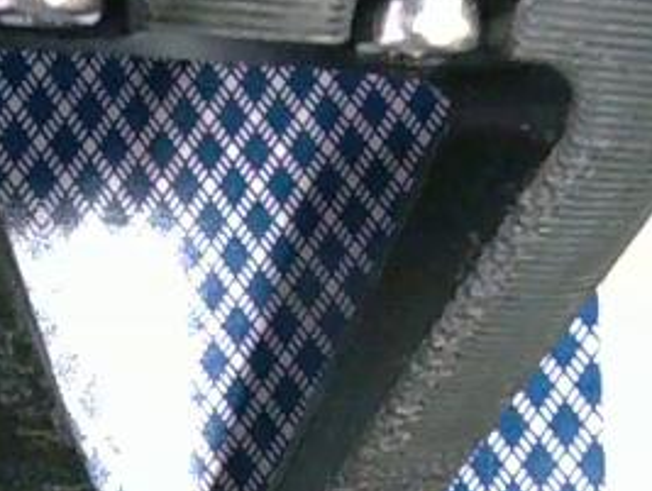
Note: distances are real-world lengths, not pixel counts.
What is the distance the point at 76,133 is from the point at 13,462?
25 mm

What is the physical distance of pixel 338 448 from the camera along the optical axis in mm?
66

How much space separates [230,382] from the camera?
0.237 feet

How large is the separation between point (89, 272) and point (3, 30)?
0.92 inches

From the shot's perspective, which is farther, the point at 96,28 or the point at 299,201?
the point at 299,201

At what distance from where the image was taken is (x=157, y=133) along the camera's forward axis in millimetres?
72

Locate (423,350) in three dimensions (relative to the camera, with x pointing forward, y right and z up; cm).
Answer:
(6.2, 0.6, -0.7)

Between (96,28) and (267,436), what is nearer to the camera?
(96,28)

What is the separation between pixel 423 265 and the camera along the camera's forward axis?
66 millimetres

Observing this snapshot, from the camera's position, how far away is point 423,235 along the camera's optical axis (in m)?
0.068

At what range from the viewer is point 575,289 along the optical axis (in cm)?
6.4

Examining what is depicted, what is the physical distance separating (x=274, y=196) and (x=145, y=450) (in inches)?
0.85

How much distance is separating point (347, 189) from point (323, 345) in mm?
12

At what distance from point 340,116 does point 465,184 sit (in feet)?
0.044

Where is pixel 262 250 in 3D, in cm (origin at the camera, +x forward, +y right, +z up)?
(7.3, -0.5, 0.0)

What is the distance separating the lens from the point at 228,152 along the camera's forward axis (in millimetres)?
73

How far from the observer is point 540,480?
0.074 m

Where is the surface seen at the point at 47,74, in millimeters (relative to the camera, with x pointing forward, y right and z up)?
(71, -21, 13)

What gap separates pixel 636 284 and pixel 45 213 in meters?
0.263

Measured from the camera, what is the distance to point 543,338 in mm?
64
